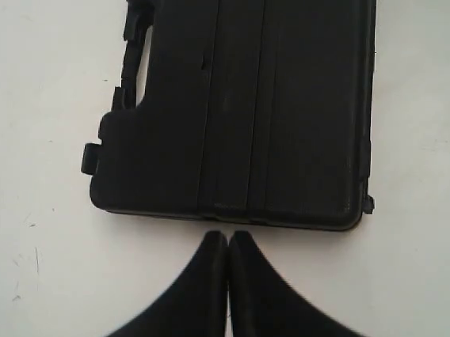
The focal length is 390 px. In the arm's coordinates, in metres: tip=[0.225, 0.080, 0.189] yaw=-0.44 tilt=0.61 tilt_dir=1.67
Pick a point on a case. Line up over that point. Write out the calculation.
Case: pixel (248, 130)
Where the gripper would land: (304, 255)
Gap right in the picture ≈ -0.033 m
Gap up in the picture ≈ 0.091 m
Picture right, in the arm's axes = (cos(yaw), sin(yaw)) = (cos(-0.44), sin(-0.44)) = (0.905, -0.426)
Picture up, in the arm's axes = (-sin(yaw), cos(yaw)) = (0.426, 0.905)
Move = gap right × picture right + gap up × picture up = -0.033 × (0.905, -0.426) + 0.091 × (0.426, 0.905) = (0.009, 0.096) m
New position = tip + move = (0.225, 0.080) + (0.009, 0.096) = (0.234, 0.176) m
Distance to move = √(0.009² + 0.096²) = 0.096 m
Lined up to begin with (within 0.02 m)? 0.096 ≥ 0.02, so no
